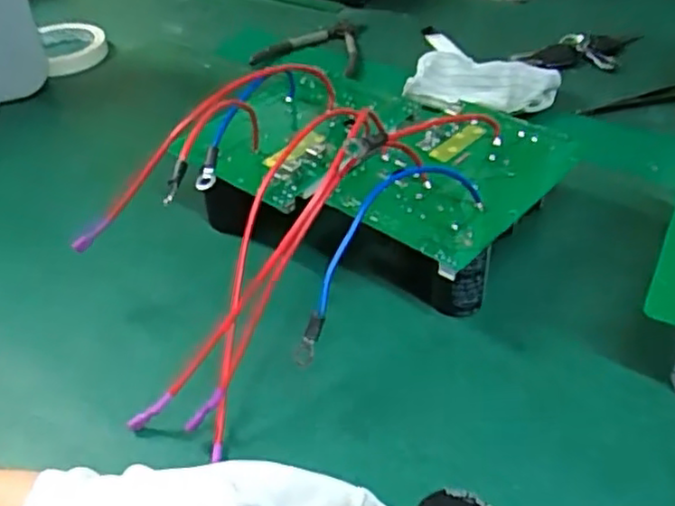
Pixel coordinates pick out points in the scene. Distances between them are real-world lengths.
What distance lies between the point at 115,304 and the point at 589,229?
32.3cm

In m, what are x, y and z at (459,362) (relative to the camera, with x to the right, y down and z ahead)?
(0.070, 0.063, 0.393)

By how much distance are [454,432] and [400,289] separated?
0.356ft

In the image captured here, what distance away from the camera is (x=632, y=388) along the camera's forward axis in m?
0.374

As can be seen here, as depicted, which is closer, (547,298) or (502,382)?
(502,382)

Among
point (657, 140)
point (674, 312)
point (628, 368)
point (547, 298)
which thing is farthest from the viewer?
point (657, 140)

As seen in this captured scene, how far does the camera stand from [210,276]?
457 mm

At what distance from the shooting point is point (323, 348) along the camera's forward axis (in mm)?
404

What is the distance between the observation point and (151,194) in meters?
0.513

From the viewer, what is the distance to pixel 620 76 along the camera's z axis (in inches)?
25.85

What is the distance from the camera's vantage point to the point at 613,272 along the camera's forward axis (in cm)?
44.0

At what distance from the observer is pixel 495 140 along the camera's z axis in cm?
47.2

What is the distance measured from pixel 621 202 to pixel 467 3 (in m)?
0.412

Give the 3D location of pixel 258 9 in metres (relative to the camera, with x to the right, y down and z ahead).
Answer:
(-0.094, -0.292, 0.822)

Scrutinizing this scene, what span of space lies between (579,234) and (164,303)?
28.1cm

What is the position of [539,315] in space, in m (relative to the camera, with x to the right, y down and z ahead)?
(0.121, 0.038, 0.413)

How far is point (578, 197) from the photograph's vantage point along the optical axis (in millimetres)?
492

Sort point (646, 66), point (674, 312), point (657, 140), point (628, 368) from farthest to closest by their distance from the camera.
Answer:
point (646, 66), point (657, 140), point (628, 368), point (674, 312)

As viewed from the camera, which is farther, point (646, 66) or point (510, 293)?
point (646, 66)

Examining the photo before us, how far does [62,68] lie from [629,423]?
0.611 m

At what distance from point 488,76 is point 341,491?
1.381 feet

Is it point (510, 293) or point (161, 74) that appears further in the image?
point (161, 74)

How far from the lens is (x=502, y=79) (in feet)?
1.953
